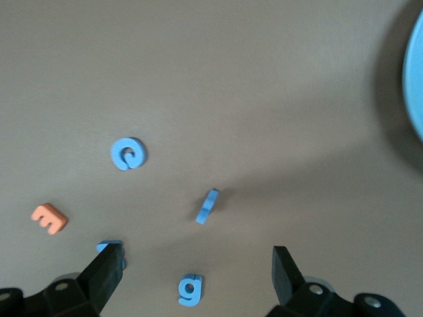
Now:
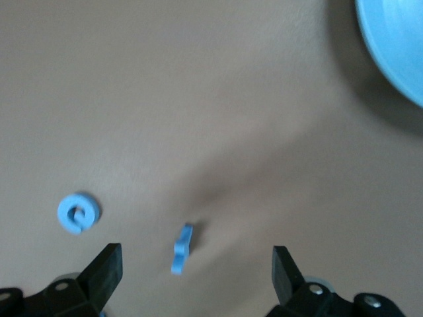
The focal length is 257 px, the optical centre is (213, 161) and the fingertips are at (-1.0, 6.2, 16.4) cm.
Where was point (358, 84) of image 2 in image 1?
[389, 129]
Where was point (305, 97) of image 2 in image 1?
[343, 129]
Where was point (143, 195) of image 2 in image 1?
[185, 156]
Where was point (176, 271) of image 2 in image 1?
[199, 221]
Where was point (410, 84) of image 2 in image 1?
out of view
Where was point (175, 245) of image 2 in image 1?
[205, 201]
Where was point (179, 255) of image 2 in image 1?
[206, 209]
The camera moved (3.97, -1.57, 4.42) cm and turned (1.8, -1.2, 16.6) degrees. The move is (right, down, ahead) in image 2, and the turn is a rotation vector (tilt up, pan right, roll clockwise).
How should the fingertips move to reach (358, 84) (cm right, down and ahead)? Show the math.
Match in image 1: (389, 129)
Lens distortion: small, but the point shifts too little to triangulate reliably
Depth: about 19.2 cm
Right of the camera: about 11.0 cm
Down from the camera: about -5.8 cm
From the fingertips = (right, down, depth) - fingertips = (11.0, -5.8, 19.2) - (-1.0, 6.2, 16.4) = (12.0, -12.0, 2.8) cm
Would the fingertips close on that exact spot? no
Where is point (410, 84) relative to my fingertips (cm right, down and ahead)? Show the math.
Match in image 1: out of view, so can't triangulate
Depth: about 17.1 cm
Right of the camera: about 13.3 cm
Down from the camera: about -5.2 cm
From the fingertips = (right, down, depth) - fingertips = (13.3, -5.2, 17.1) - (-1.0, 6.2, 16.4) = (14.3, -11.4, 0.7) cm
Would the fingertips close on that exact spot? no
